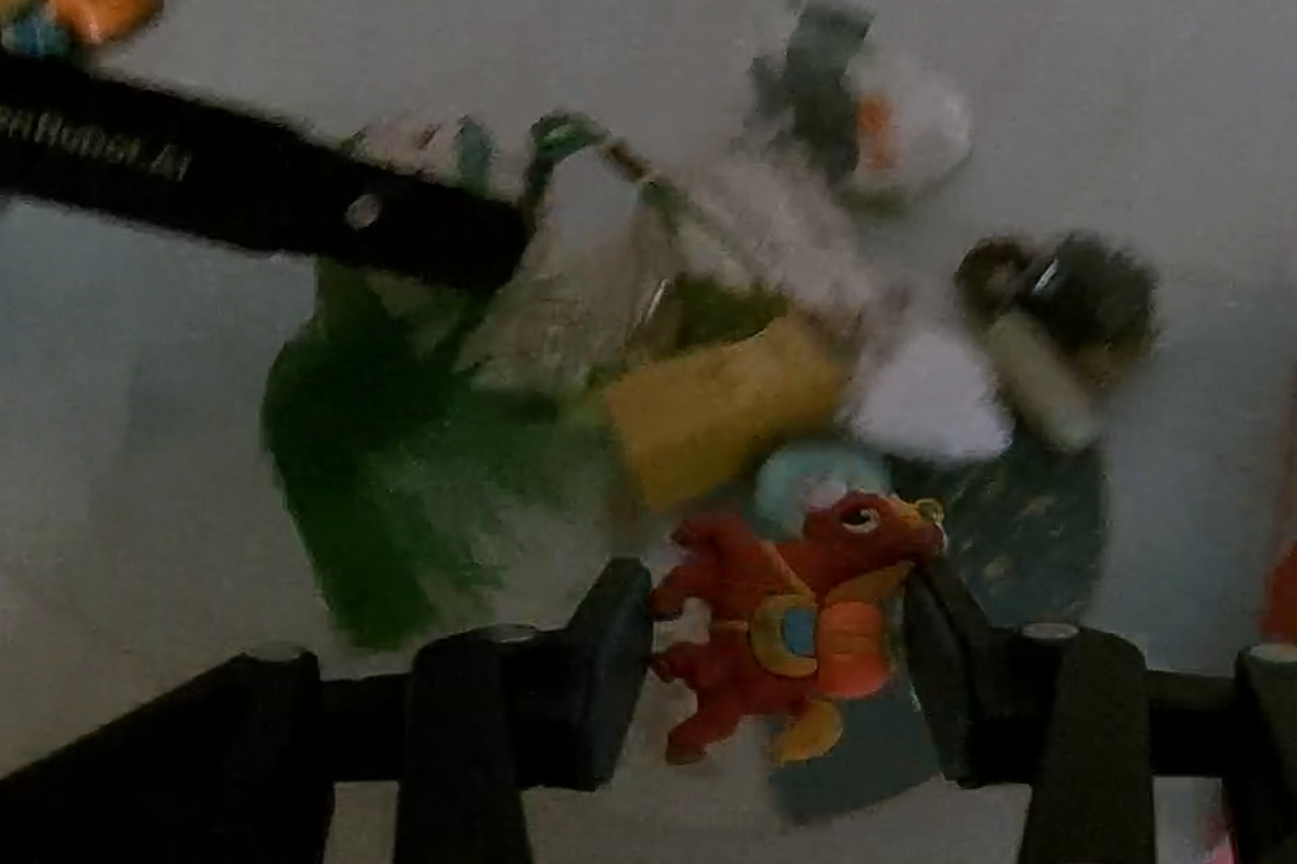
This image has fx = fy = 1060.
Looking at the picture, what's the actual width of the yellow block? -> 1.6 inches.
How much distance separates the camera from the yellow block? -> 13.1 inches.
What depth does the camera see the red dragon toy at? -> 4.9 inches.
